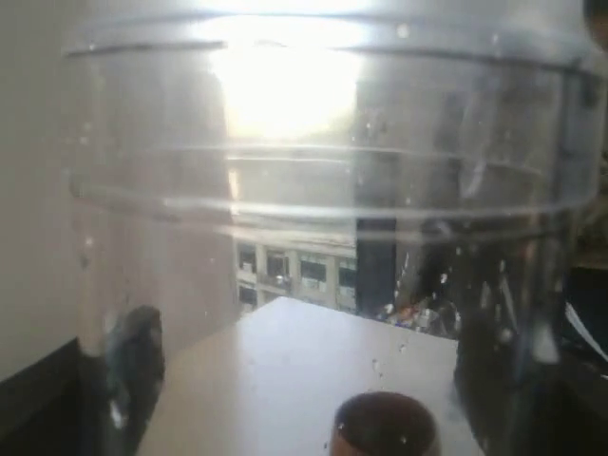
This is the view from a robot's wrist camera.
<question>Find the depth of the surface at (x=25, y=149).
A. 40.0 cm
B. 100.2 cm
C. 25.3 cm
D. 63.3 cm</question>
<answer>A. 40.0 cm</answer>
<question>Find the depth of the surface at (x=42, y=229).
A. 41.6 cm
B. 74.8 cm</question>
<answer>A. 41.6 cm</answer>
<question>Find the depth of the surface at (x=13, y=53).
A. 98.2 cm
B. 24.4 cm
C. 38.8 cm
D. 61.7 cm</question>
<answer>C. 38.8 cm</answer>
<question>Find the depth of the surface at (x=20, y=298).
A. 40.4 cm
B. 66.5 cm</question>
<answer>A. 40.4 cm</answer>
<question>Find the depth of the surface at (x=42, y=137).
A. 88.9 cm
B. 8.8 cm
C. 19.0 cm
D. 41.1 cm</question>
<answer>D. 41.1 cm</answer>
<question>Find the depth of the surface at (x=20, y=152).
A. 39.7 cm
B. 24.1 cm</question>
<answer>A. 39.7 cm</answer>
